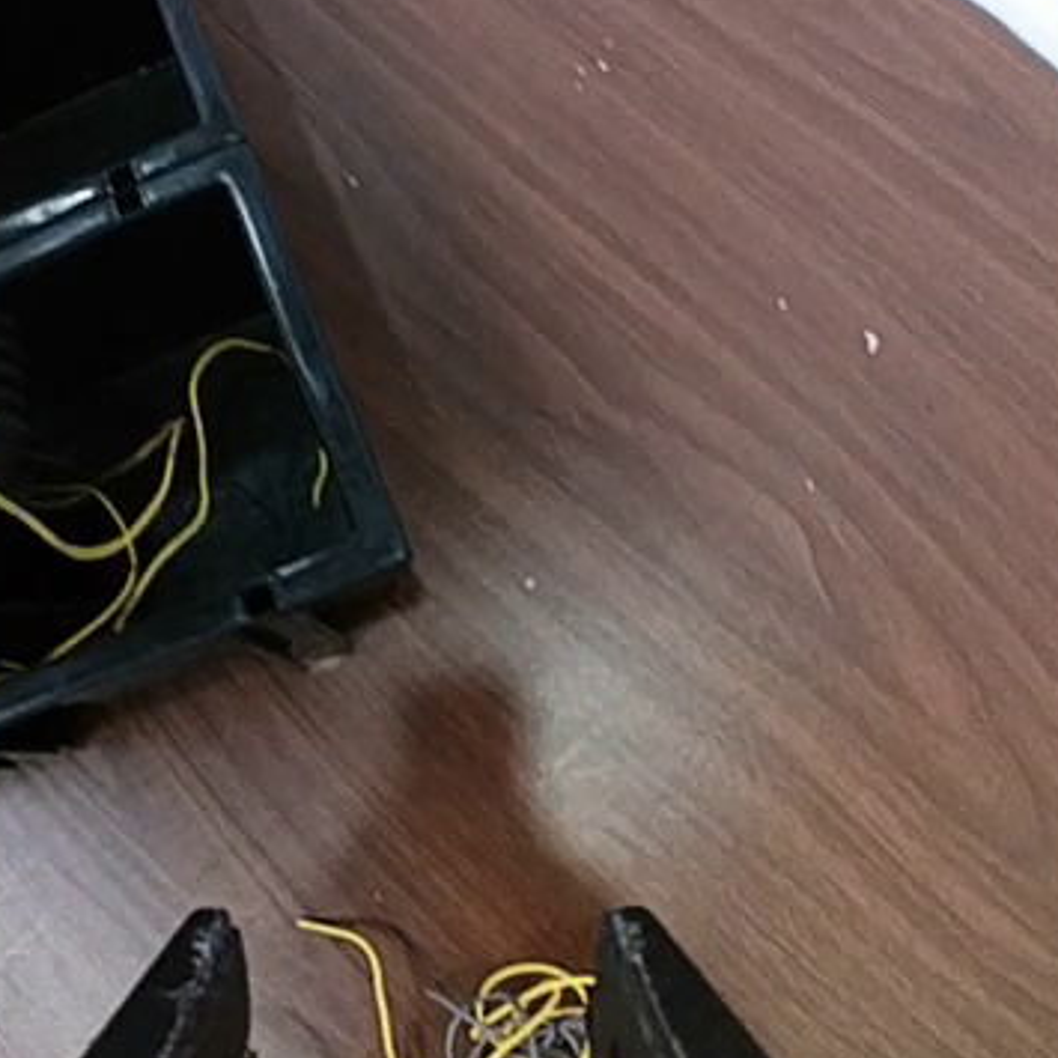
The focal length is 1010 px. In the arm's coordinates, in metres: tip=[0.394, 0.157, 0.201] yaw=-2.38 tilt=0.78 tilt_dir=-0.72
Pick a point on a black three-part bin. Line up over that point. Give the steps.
Black three-part bin: pixel (84, 236)
Going straight down, the gripper lands at: (475, 851)
Error right in the picture ≈ -0.095 m
Error up in the picture ≈ 0.154 m
Picture right, in the arm's axes = (cos(yaw), sin(yaw)) = (cos(-2.38), sin(-2.38)) = (-0.724, -0.690)
Picture up, in the arm's axes = (-sin(yaw), cos(yaw)) = (0.690, -0.724)
Move = error right * picture right + error up * picture up = -0.095 * (-0.724, -0.690) + 0.154 * (0.690, -0.724) = (0.175, -0.046) m
New position = tip + move = (0.394, 0.157) + (0.175, -0.046) = (0.569, 0.111) m
Distance to move = sqrt(0.175^2 + (-0.046)^2) = 0.181 m
Lined up before the move (within 0.02 m)? 0.181 >= 0.02, so no
